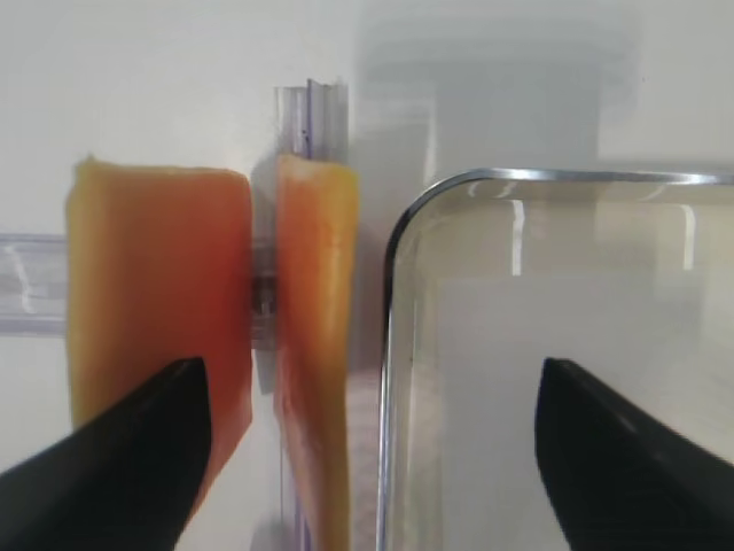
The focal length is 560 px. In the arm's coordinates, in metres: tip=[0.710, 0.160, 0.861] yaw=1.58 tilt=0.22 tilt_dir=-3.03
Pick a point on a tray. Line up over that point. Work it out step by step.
Tray: at (516, 269)
Spot straight below the gripper: (374, 299)
Gap right in the image ≈ 0.049 m
Gap up in the image ≈ 0.010 m
Image right, in the arm's axes = (cos(yaw), sin(yaw)) = (cos(1.58), sin(1.58)) = (-0.009, 1.000)
Image up, in the arm's axes = (-sin(yaw), cos(yaw)) = (-1.000, -0.009)
Move = gap right × image right + gap up × image up = 0.049 × (-0.009, 1.000) + 0.010 × (-1.000, -0.009) = (-0.010, 0.049) m
New position = tip + move = (0.710, 0.160) + (-0.010, 0.049) = (0.700, 0.209) m
Length of the move = √((-0.010)² + 0.049²) = 0.050 m
Lined up before the move (within 0.02 m)? 0.050 ≥ 0.02, so no
